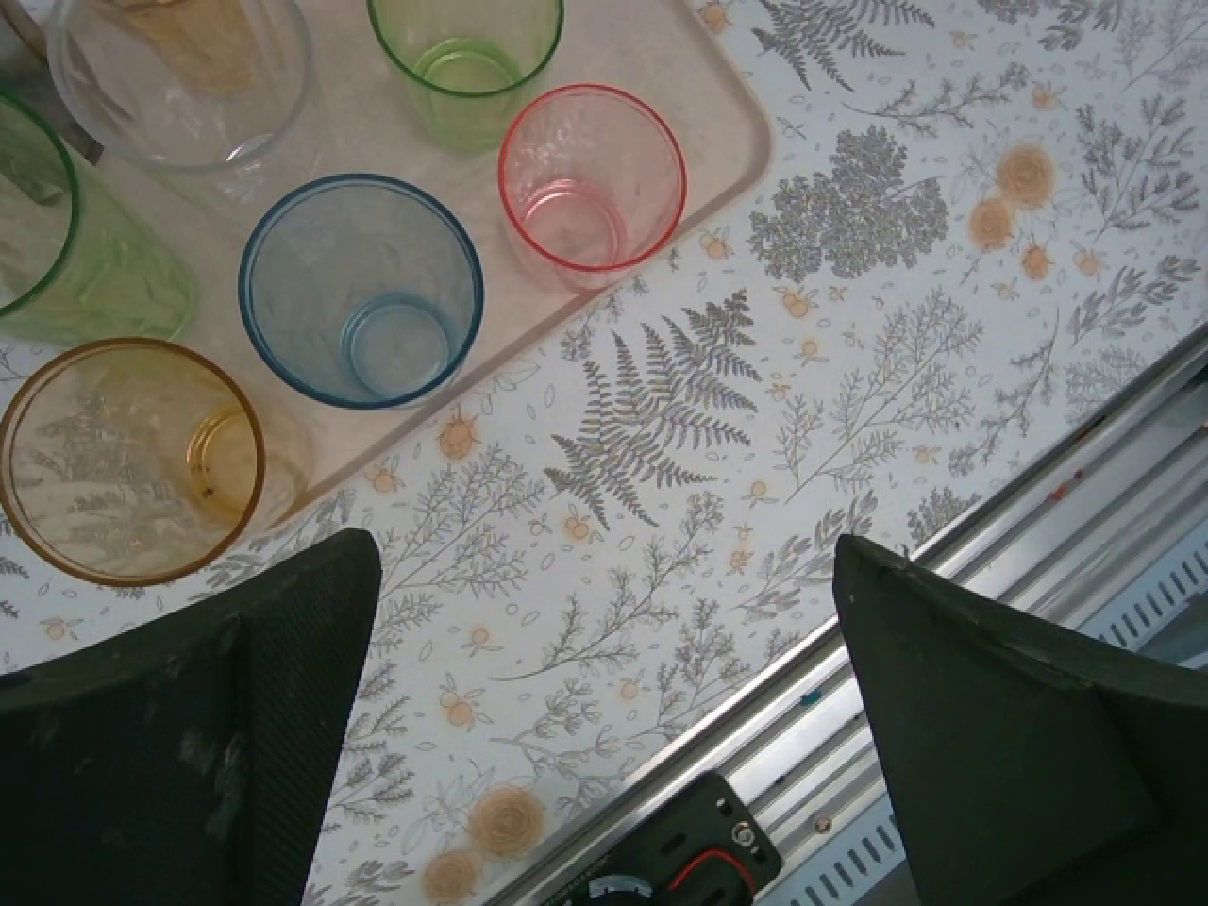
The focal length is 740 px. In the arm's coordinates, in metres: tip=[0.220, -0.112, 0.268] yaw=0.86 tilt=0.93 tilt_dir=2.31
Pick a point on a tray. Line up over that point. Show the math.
Tray: at (727, 123)
Spot straight below the gripper: (532, 511)
Error right in the picture: about 0.112 m
Error up in the picture: about 0.223 m
Picture right, in the arm's axes = (cos(yaw), sin(yaw)) = (cos(0.86), sin(0.86)) = (0.652, 0.758)
Picture up, in the arm's axes = (-sin(yaw), cos(yaw)) = (-0.758, 0.652)
Move = error right * picture right + error up * picture up = 0.112 * (0.652, 0.758) + 0.223 * (-0.758, 0.652) = (-0.096, 0.230) m
New position = tip + move = (0.220, -0.112) + (-0.096, 0.230) = (0.124, 0.118) m
Distance to move = sqrt((-0.096)^2 + 0.230^2) = 0.249 m
Lined up already (within 0.02 m)? 0.249 >= 0.02, so no
